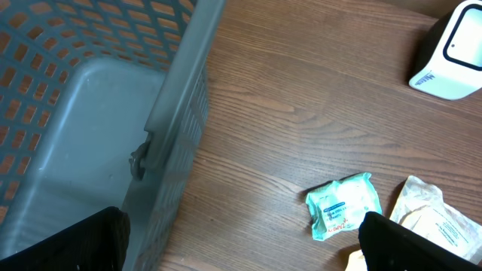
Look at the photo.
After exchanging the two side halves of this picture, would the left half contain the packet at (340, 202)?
yes
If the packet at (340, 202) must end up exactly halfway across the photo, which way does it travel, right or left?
left
